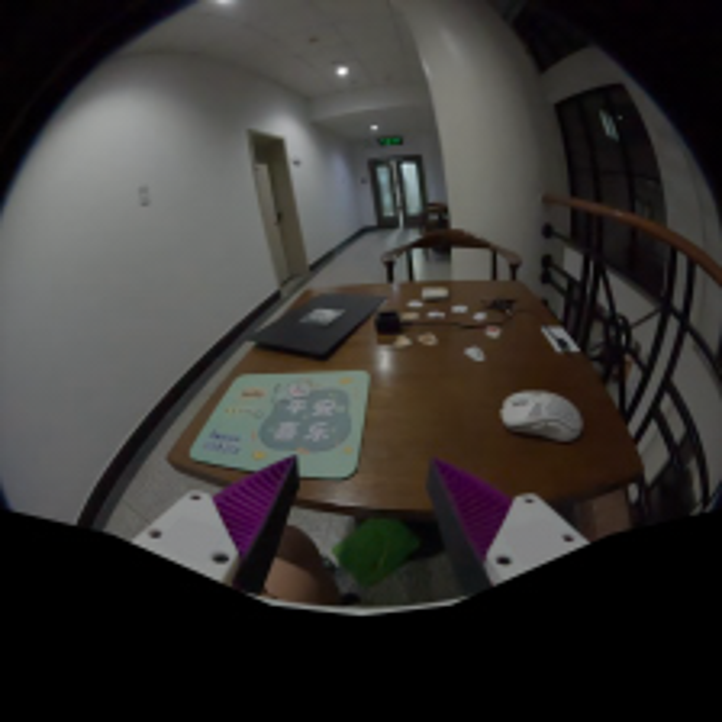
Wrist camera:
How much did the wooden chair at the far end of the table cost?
Can't tell from the photo

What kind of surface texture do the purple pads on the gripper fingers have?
Parallel ridges

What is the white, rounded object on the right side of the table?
It is a computer mouse.

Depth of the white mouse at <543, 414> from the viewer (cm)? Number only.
29.3

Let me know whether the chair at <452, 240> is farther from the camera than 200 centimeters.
no

